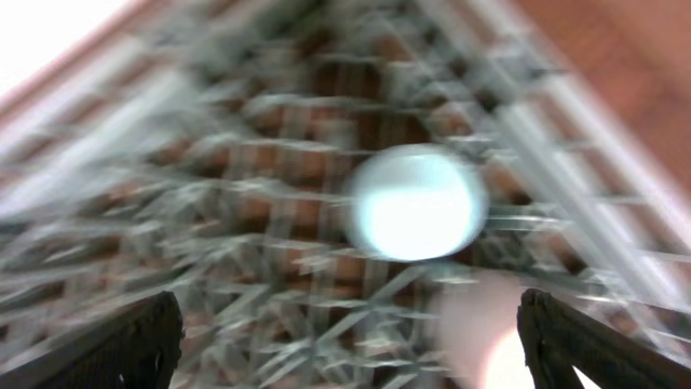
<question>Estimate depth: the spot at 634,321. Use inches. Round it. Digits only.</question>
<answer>10</answer>
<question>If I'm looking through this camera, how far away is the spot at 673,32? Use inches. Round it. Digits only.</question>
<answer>11</answer>
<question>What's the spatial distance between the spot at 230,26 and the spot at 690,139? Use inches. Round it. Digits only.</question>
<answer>14</answer>
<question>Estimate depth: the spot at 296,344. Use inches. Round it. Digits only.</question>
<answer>10</answer>
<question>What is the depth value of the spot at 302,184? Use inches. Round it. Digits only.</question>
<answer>11</answer>
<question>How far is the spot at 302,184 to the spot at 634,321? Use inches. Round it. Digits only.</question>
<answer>10</answer>
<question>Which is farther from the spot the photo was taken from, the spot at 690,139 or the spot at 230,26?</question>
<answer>spot at 690,139</answer>
